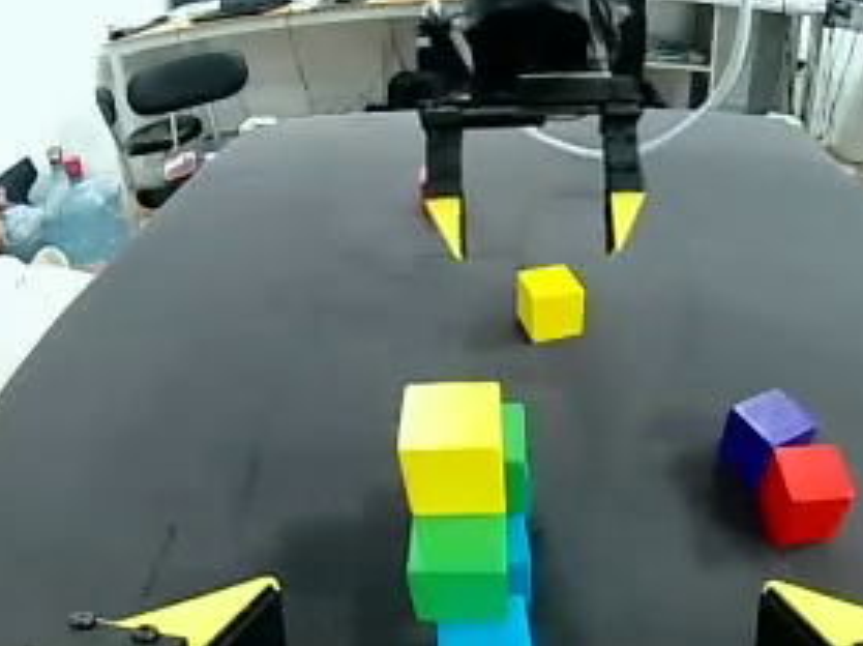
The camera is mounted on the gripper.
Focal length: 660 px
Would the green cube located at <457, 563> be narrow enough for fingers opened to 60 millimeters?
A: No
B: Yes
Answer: B: Yes
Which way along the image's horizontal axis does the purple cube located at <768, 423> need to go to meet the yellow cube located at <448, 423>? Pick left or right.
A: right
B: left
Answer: B: left
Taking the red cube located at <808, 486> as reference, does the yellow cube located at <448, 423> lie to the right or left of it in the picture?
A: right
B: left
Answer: B: left
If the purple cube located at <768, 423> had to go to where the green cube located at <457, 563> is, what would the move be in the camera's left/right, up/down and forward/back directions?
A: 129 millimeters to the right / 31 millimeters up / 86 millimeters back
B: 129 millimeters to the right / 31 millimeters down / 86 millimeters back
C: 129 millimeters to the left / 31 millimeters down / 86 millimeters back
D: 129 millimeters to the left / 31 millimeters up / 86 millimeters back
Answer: C: 129 millimeters to the left / 31 millimeters down / 86 millimeters back
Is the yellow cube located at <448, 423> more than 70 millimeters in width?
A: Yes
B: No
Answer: B: No
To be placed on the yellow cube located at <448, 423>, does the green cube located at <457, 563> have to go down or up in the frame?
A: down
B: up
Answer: B: up
